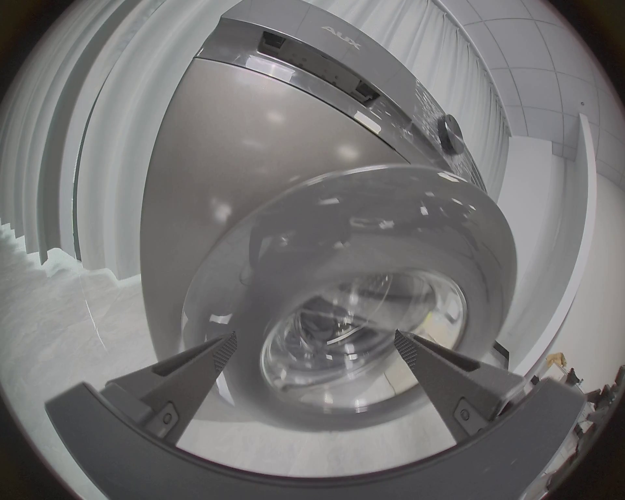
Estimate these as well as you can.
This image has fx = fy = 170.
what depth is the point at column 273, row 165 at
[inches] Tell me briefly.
Maybe 5.6 inches.
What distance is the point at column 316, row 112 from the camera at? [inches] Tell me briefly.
Close to 5.2 inches.
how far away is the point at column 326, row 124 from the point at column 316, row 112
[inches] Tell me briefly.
Around 0.6 inches.
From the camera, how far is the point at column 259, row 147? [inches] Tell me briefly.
Somewhere near 5.2 inches.
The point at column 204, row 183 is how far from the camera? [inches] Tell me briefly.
Around 5.1 inches.
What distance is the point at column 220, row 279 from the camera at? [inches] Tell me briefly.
Roughly 5.2 inches from the viewpoint.
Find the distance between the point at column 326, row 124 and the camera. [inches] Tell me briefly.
About 5.5 inches from the camera.
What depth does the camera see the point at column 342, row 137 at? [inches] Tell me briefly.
5.8 inches or so.
